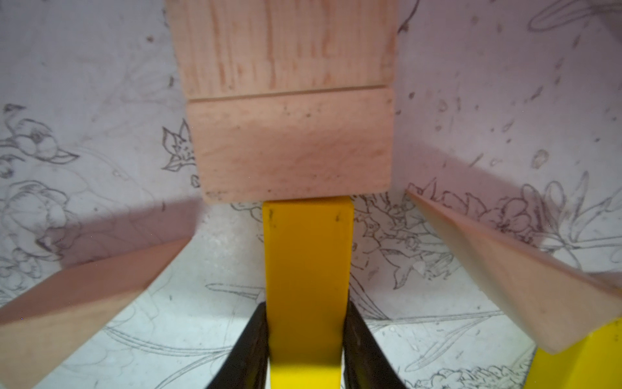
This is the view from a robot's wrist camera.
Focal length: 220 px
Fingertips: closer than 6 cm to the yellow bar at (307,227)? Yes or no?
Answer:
Yes
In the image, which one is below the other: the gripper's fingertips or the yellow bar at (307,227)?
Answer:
The gripper's fingertips
